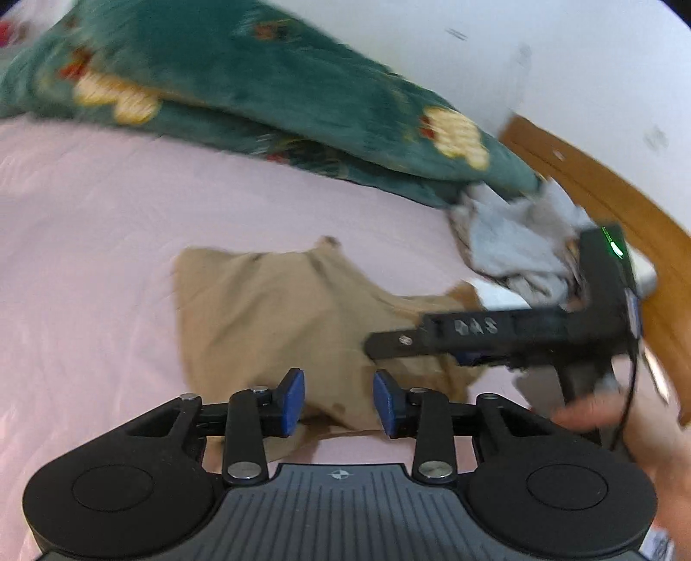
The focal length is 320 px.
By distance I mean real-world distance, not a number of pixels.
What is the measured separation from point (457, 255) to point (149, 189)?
59.5 cm

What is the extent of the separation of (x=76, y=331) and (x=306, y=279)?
0.604 feet

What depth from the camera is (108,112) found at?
44.8 centimetres

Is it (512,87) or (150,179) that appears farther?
(512,87)

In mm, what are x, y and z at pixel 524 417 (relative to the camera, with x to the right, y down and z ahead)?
(53, 34, 79)

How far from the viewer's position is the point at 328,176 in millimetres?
708

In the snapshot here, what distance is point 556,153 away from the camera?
43.00 inches

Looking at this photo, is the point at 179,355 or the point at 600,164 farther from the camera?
the point at 600,164

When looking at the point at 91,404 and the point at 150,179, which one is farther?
the point at 150,179

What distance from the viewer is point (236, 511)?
0.157ft

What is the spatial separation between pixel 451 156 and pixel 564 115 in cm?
89.8

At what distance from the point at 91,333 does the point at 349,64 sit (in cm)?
83.7

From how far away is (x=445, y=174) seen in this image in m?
0.820

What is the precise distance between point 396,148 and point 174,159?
19.63 inches

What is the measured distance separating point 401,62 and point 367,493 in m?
1.514

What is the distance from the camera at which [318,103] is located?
59.1 cm

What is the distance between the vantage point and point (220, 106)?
1.695 feet

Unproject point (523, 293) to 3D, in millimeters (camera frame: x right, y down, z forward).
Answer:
(387, -11, 614)

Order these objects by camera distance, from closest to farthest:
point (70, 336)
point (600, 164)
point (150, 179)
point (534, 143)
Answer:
point (70, 336) < point (150, 179) < point (600, 164) < point (534, 143)

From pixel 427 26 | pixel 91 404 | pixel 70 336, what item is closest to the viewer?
pixel 91 404

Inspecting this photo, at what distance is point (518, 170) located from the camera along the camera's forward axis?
2.998ft

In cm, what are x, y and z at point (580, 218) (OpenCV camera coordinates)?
(55.6, -18.8, 58.8)

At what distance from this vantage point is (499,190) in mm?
915
